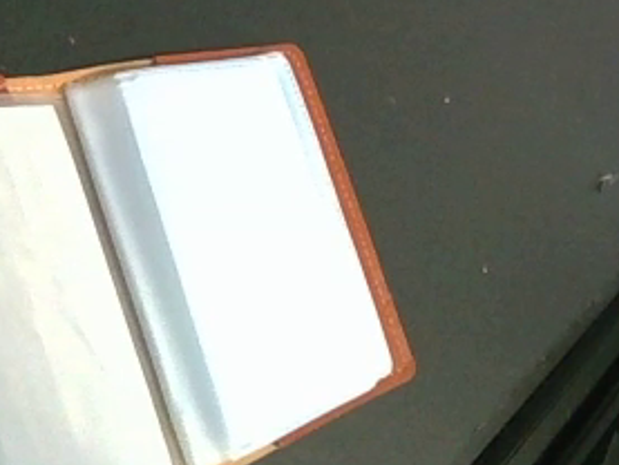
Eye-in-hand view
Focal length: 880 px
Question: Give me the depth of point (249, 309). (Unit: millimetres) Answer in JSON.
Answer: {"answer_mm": 217}

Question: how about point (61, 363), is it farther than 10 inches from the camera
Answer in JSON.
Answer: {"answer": false}

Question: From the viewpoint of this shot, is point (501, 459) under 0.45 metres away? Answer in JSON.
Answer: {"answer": true}

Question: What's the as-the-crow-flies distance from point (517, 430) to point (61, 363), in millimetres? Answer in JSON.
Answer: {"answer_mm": 181}

